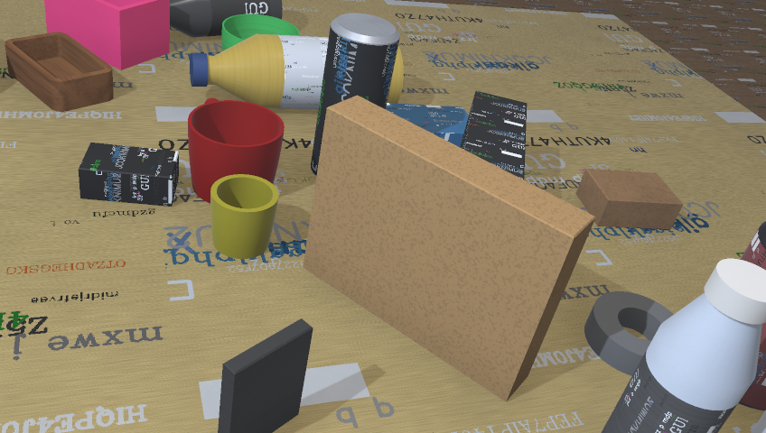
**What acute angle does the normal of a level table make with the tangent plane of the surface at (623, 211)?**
0 deg

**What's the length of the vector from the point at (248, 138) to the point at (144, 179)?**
97 millimetres

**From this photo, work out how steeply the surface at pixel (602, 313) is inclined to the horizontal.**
0 deg

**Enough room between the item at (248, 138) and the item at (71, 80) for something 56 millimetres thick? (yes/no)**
Yes

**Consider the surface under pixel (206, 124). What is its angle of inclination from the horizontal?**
87 deg

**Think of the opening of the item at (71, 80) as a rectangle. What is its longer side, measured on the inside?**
82 millimetres

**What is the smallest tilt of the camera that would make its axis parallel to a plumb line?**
56 deg

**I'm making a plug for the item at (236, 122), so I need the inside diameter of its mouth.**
66 millimetres

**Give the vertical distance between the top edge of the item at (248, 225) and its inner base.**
39 millimetres

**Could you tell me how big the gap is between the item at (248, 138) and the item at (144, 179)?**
8 millimetres

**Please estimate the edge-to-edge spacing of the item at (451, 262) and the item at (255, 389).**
96 millimetres

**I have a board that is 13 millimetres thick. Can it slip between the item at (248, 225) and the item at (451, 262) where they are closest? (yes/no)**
Yes

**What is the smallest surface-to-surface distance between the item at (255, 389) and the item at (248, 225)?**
128 millimetres

